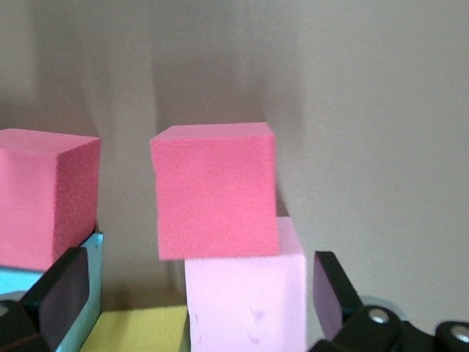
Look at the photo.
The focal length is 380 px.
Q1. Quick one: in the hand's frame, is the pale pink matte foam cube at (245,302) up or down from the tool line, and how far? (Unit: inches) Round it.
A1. down by 1

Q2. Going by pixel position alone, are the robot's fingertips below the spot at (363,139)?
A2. yes

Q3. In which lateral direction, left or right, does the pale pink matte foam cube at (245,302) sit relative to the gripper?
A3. right

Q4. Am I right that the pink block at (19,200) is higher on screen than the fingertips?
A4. yes

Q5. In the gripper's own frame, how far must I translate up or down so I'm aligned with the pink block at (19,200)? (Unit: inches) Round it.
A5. up by 1

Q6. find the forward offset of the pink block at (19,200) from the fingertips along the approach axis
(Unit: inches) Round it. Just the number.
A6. 1

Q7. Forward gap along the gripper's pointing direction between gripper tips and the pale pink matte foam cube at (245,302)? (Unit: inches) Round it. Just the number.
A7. 1

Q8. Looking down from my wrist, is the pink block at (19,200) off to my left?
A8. yes

